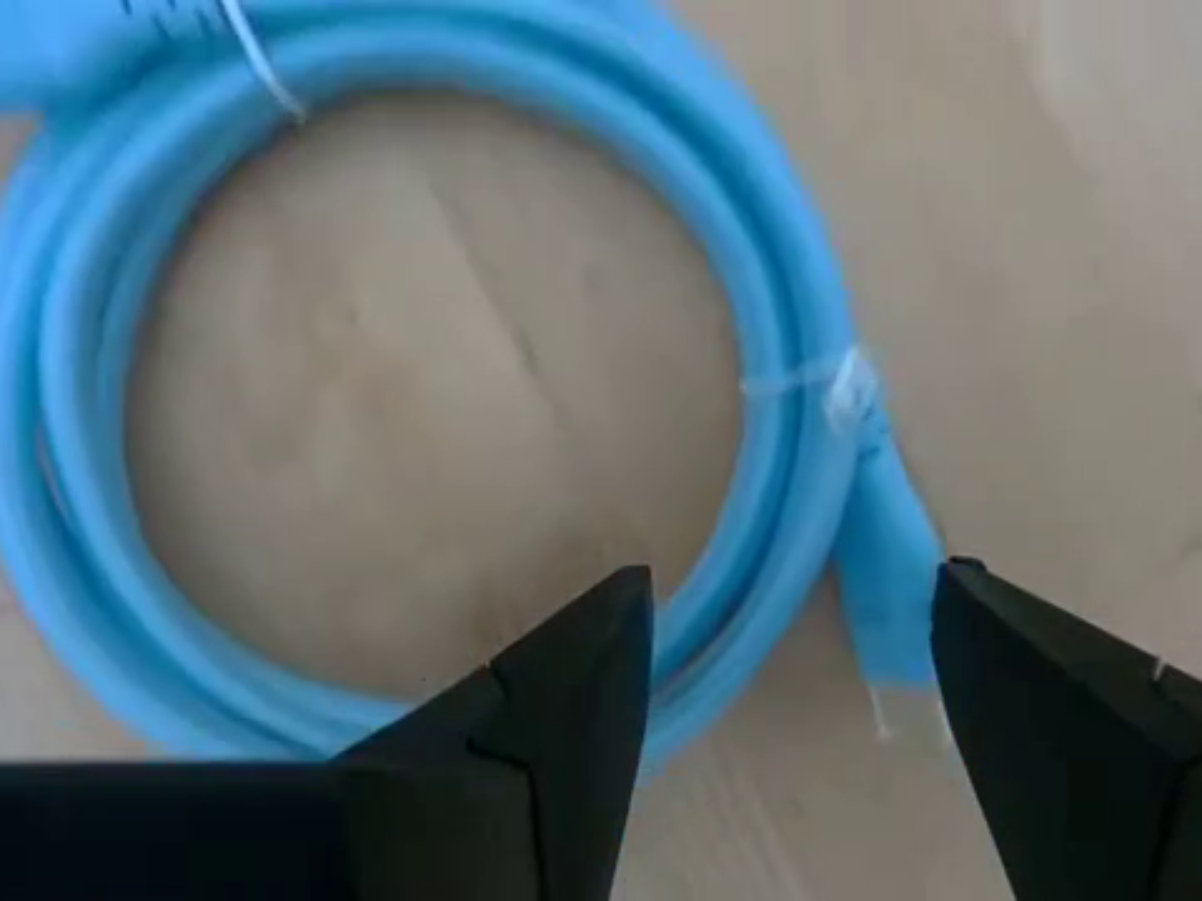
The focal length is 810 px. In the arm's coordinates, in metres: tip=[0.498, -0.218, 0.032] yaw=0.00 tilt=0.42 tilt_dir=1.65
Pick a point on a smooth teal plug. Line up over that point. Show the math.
Smooth teal plug: pixel (1, 53)
Where the gripper would land: (786, 592)
Offset right in the picture: about -0.102 m
Offset up in the picture: about 0.071 m
Picture right, in the arm's axes = (cos(yaw), sin(yaw)) = (cos(0.00), sin(0.00)) = (1.000, 0.000)
Picture up, in the arm's axes = (-sin(yaw), cos(yaw)) = (0.000, 1.000)
Move = offset right * picture right + offset up * picture up = -0.102 * (1.000, 0.000) + 0.071 * (0.000, 1.000) = (-0.102, 0.071) m
New position = tip + move = (0.498, -0.218) + (-0.102, 0.071) = (0.396, -0.147) m
Length of the move = sqrt((-0.102)^2 + 0.071^2) = 0.124 m
Already lined up (within 0.02 m)? 0.124 >= 0.02, so no
